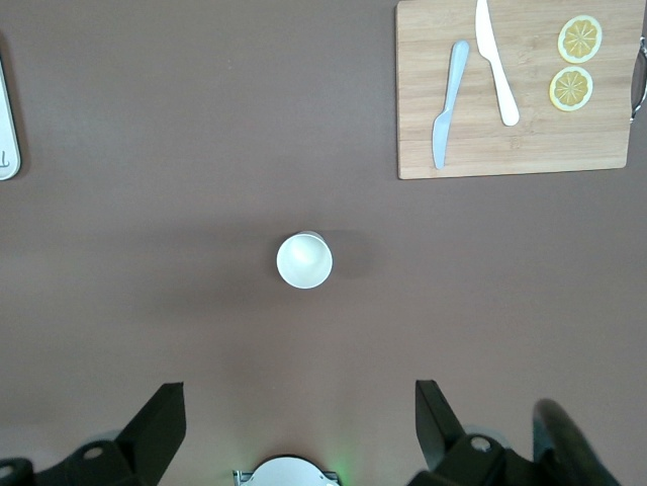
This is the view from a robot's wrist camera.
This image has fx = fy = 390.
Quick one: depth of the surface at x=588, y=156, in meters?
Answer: About 0.569 m
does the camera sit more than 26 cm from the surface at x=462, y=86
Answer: Yep
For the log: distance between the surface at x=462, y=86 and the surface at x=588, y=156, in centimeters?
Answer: About 21.6 cm
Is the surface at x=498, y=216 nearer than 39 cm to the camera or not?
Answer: Nope
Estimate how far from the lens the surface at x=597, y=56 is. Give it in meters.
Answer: About 0.540 m
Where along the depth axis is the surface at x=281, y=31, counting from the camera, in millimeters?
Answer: About 547 mm
